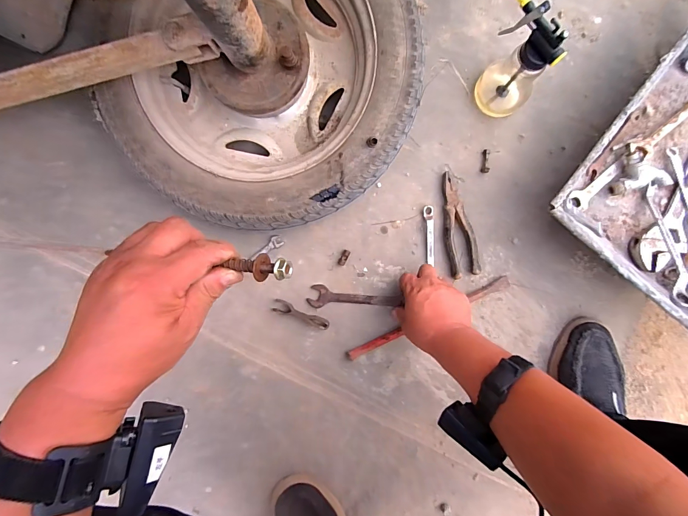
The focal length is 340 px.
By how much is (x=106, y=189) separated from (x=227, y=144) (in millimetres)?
212

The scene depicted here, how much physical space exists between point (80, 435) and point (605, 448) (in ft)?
1.124

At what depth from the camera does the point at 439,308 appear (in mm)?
448

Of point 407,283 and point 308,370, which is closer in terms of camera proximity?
point 407,283

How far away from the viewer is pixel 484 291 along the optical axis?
1.769 feet

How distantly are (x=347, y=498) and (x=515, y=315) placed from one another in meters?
0.397

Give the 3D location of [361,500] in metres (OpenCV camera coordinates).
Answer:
(0.028, 0.385, 0.545)

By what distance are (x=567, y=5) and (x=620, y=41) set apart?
0.108m

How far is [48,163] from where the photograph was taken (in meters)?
0.525

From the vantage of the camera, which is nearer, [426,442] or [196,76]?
[196,76]

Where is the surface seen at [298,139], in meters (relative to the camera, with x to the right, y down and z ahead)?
(-0.067, -0.174, 0.505)

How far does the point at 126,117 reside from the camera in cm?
44.8

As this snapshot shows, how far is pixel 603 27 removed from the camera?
573 mm

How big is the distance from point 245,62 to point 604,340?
2.101 ft

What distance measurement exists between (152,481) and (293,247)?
1.146ft

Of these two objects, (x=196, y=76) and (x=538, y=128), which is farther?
(x=538, y=128)

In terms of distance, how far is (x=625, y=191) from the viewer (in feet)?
1.816

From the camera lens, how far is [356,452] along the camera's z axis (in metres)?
0.543

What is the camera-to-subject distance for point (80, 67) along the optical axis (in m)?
0.369

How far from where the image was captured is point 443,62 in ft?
1.790

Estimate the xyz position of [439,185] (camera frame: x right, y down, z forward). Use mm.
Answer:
(154, -116, 551)
